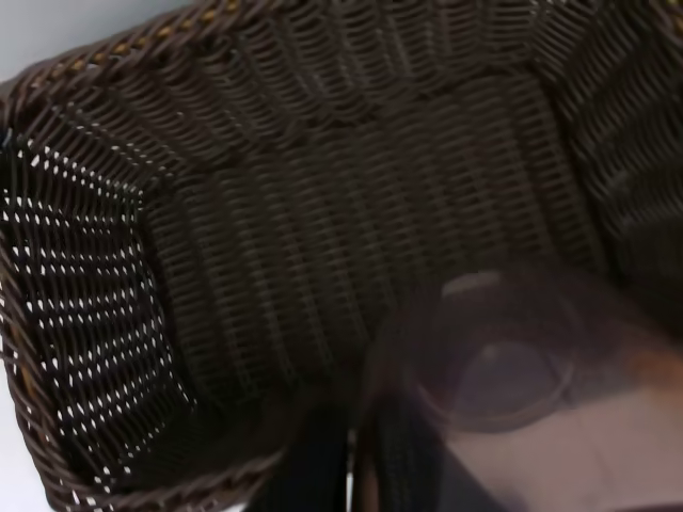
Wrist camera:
Between the spot at pixel (200, 298) and the spot at pixel (290, 140), how far is it? Give it in millimetres. Format: JSON Answer: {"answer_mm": 102}
Between the spot at pixel (91, 465) and the spot at pixel (524, 142), how far is it? Give it in millimetres. Format: JSON Answer: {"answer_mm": 257}
Between the spot at pixel (50, 336) and the spot at pixel (18, 334), how far is it? Give it in millimetres. Format: JSON Answer: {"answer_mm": 14}
Let me know the depth of the spot at pixel (18, 334). Give it in millimetres. Format: JSON Answer: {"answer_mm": 283}
For this image, determine the depth of the spot at pixel (524, 142). Give it in millimetres. Format: JSON Answer: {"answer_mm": 335}
